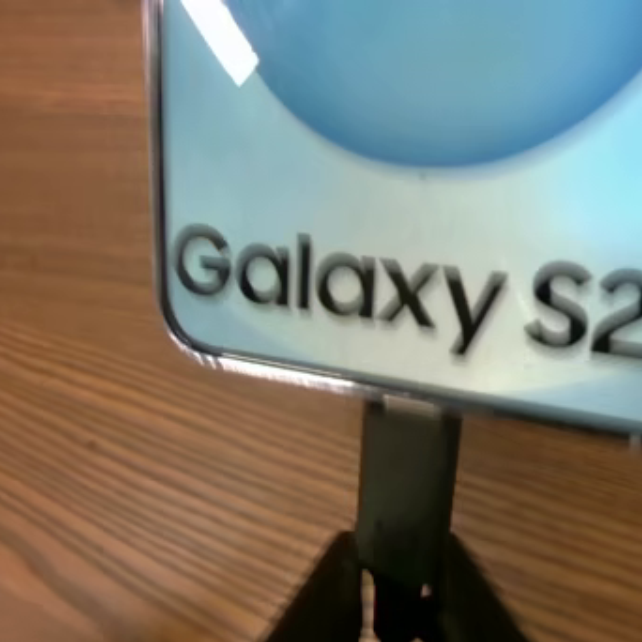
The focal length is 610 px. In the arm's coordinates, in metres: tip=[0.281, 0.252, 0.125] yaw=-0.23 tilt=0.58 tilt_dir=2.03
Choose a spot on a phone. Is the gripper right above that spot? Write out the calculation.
Phone: pixel (481, 181)
Spot straight below the gripper: (396, 559)
Gap right in the picture ≈ 0.021 m
Gap up in the picture ≈ 0.049 m
Picture right, in the arm's axes = (cos(yaw), sin(yaw)) = (cos(-0.23), sin(-0.23)) = (0.974, -0.228)
Picture up, in the arm's axes = (-sin(yaw), cos(yaw)) = (0.228, 0.974)
Move = gap right · picture right + gap up · picture up = 0.021 · (0.974, -0.228) + 0.049 · (0.228, 0.974) = (0.032, 0.043) m
Goal = tip + move = (0.281, 0.252) + (0.032, 0.043) = (0.313, 0.295) m
Length of the move = √(0.032² + 0.043²) = 0.054 m
Lined up (within 0.02 m)? 0.054 ≥ 0.02, so no
